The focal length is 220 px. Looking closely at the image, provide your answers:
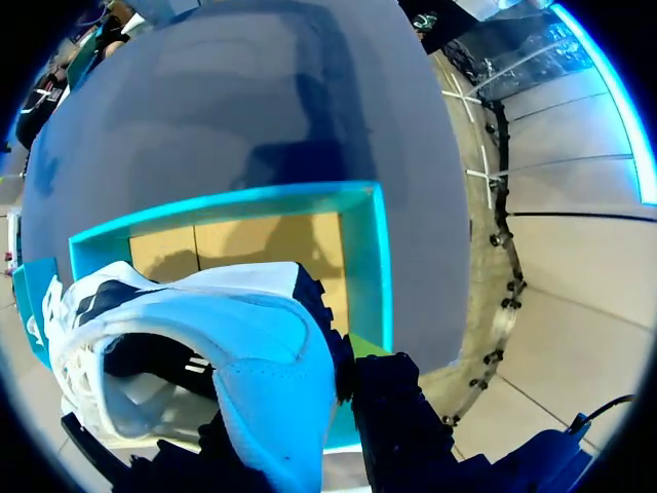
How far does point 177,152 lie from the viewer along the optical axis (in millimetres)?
259

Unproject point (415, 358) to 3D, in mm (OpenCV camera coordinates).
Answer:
(164, 200, 344)

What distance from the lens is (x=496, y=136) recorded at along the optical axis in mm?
1152

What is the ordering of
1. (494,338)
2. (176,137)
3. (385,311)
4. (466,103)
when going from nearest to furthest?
(385,311), (176,137), (466,103), (494,338)

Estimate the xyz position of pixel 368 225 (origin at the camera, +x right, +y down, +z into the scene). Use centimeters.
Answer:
(3.6, -2.3, 18.8)

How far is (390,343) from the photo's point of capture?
0.581ft

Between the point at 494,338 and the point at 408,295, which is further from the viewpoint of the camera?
the point at 494,338

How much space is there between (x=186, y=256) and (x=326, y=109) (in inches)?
12.07

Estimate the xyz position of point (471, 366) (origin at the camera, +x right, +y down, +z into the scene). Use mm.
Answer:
(1232, 976, 1350)

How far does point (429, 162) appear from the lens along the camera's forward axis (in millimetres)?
312

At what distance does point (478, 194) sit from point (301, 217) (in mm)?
1438

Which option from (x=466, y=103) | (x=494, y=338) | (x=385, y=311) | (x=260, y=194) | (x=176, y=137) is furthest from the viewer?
(x=494, y=338)

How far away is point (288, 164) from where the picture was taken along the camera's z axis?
0.286m

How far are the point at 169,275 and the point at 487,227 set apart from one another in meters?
1.680

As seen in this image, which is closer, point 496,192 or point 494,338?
point 496,192

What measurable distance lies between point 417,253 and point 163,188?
417 mm

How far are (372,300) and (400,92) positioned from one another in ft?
1.156

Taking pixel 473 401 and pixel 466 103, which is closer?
pixel 466 103

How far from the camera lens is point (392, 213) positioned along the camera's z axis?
311 millimetres

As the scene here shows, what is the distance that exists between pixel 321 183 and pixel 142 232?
0.269 meters

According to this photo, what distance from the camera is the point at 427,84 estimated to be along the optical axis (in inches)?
11.74

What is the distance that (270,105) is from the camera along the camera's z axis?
0.272 m

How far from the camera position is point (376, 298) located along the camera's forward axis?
0.188 m
